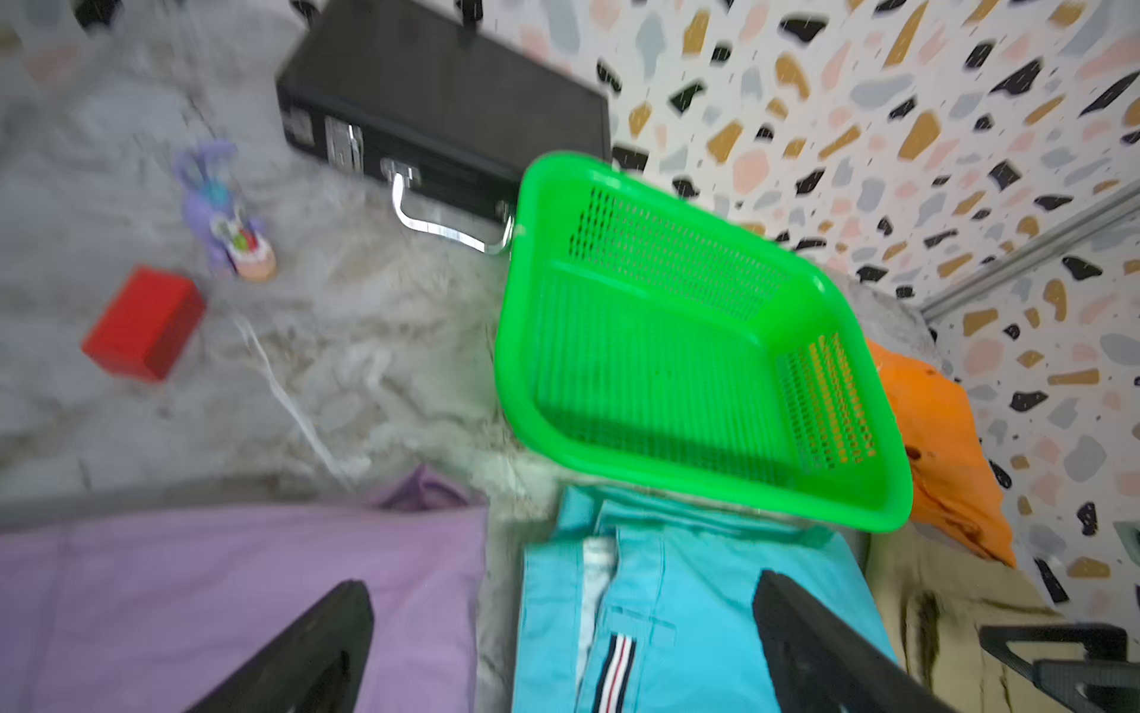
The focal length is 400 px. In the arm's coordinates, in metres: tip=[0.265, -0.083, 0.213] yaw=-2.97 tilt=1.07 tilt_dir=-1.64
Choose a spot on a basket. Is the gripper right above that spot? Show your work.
Basket: at (686, 367)
Spot straight below the gripper: (454, 608)
Gap right in the image ≈ 0.213 m
Gap up in the image ≈ 0.203 m
Image right, in the arm's axes = (cos(yaw), sin(yaw)) = (cos(-2.97), sin(-2.97)) = (-0.985, -0.171)
Image up, in the arm's axes = (-sin(yaw), cos(yaw)) = (0.171, -0.985)
Move = gap right · image right + gap up · image up = 0.213 · (-0.985, -0.171) + 0.203 · (0.171, -0.985) = (-0.175, -0.236) m
Target = tip + move = (0.265, -0.083) + (-0.175, -0.236) = (0.090, -0.319) m
Length of the move = √((-0.175)² + (-0.236)²) = 0.294 m
Lined up (within 0.02 m)? 0.294 ≥ 0.02, so no
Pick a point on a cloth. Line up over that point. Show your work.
Cloth: at (140, 602)
Spot straight below the gripper: (454, 608)
Gap right in the image ≈ -0.135 m
Gap up in the image ≈ 0.001 m
Image right, in the arm's axes = (cos(yaw), sin(yaw)) = (cos(-2.97), sin(-2.97)) = (-0.985, -0.171)
Image up, in the arm's axes = (-sin(yaw), cos(yaw)) = (0.171, -0.985)
Move = gap right · image right + gap up · image up = -0.135 · (-0.985, -0.171) + 0.001 · (0.171, -0.985) = (0.133, 0.022) m
Target = tip + move = (0.265, -0.083) + (0.133, 0.022) = (0.398, -0.061) m
Length of the move = √(0.133² + 0.022²) = 0.135 m
Lined up before moving (within 0.02 m)? 0.135 ≥ 0.02, so no
